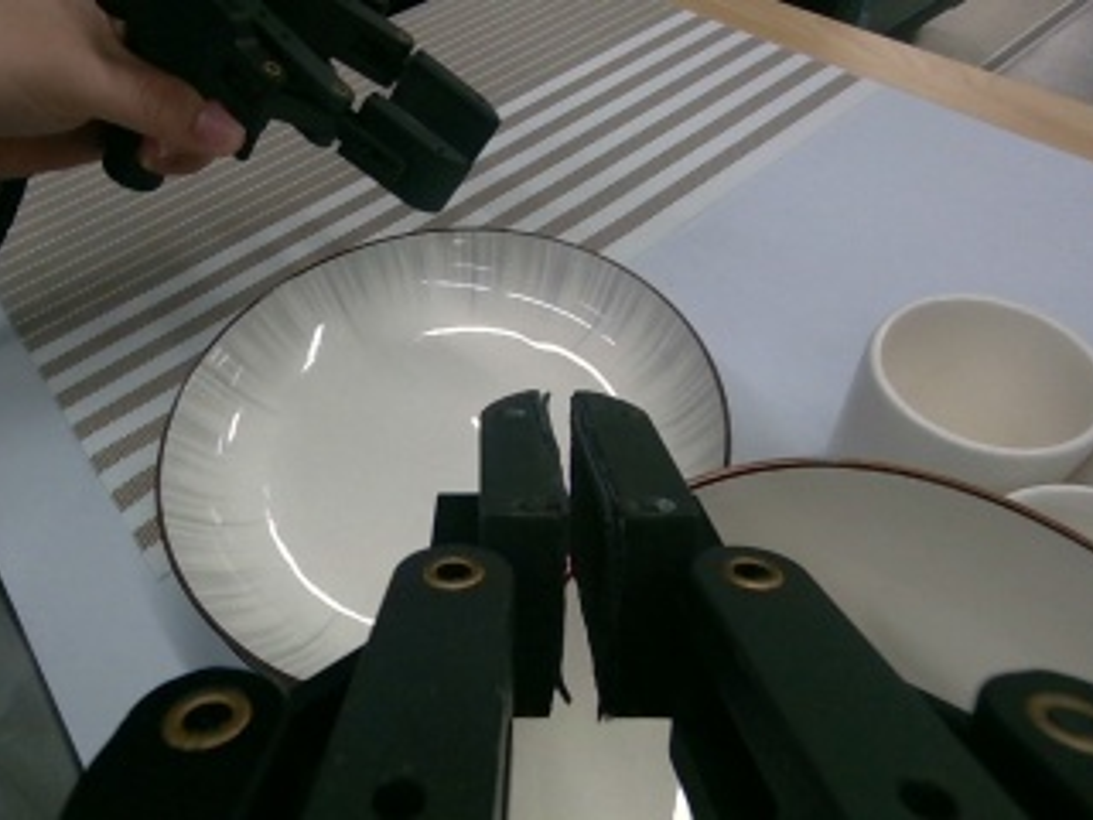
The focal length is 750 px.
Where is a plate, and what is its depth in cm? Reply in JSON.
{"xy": [339, 387], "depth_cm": 29.1}
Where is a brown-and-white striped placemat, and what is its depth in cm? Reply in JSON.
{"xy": [647, 100], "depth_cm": 43.3}
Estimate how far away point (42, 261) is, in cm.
38.4
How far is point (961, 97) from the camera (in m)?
0.45
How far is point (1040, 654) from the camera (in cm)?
10.7
